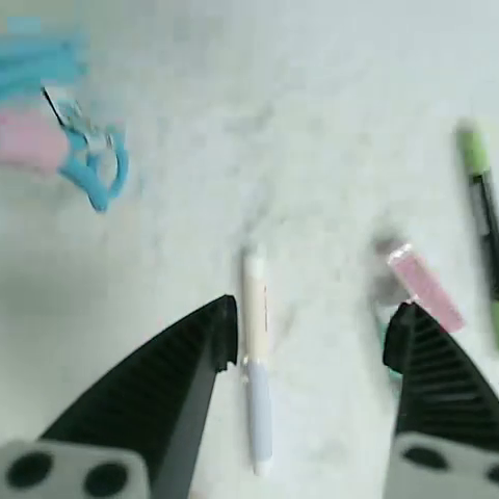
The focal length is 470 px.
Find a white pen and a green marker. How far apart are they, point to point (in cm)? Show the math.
White pen: at (257, 355), depth ≈ 26.9 cm
Green marker: at (491, 244), depth ≈ 27.1 cm
Difference across the image ≈ 14.9 cm
Depth difference = 27.1 - 26.9 = 0.2 cm
Total distance = sqrt(difference across the image^2 + depth difference^2) = sqrt(14.9^2 + 0.2^2) = 14.9 cm
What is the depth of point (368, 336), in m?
0.273
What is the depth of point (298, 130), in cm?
26.1
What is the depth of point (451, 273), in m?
0.273
